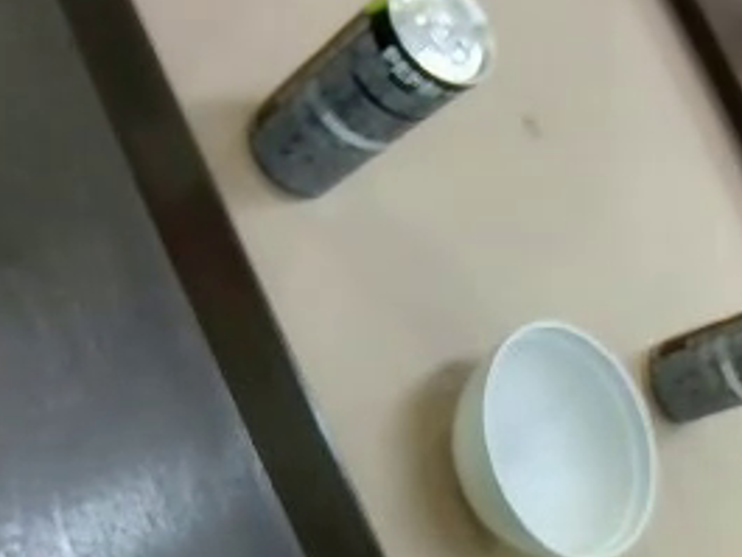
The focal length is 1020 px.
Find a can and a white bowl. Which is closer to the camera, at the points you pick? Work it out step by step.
Can: at (415, 48), depth ≈ 35.8 cm
White bowl: at (558, 457), depth ≈ 50.3 cm
Comparison: 35.8 < 50.3
Answer: can
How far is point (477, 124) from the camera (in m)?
0.544
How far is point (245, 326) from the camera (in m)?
0.394
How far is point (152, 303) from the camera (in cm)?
39.0
